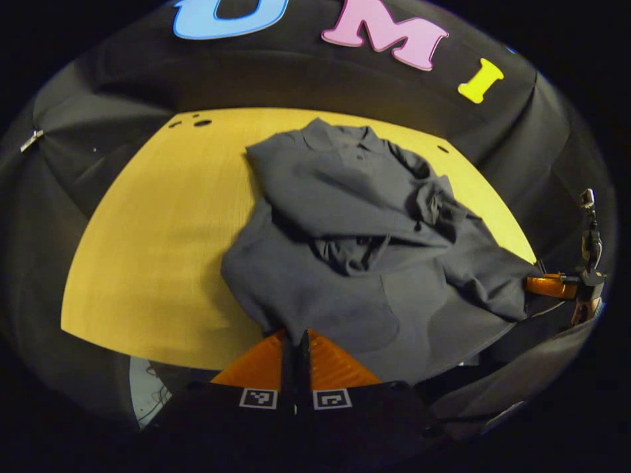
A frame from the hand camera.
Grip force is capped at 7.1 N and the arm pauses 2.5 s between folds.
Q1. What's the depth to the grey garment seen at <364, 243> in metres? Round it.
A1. 0.26

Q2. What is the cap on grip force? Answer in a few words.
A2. 7.1 N

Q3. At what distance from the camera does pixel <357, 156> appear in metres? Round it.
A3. 0.44

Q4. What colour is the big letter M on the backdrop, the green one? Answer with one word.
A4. Pink

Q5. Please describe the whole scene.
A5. A dark grey collared garment lies partly folded on a light wooden surface, with black cloth hung behind it. Colourful letters are on the backdrop, and orange-tipped gripper fingers reach in from the bottom. Another gripper with an orange tip is at the right, by the edge of the garment.

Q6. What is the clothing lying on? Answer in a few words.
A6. A yellowish wooden tabletop

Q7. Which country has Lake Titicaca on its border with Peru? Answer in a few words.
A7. Bolivia

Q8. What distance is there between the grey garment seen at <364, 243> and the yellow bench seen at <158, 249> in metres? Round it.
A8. 0.28

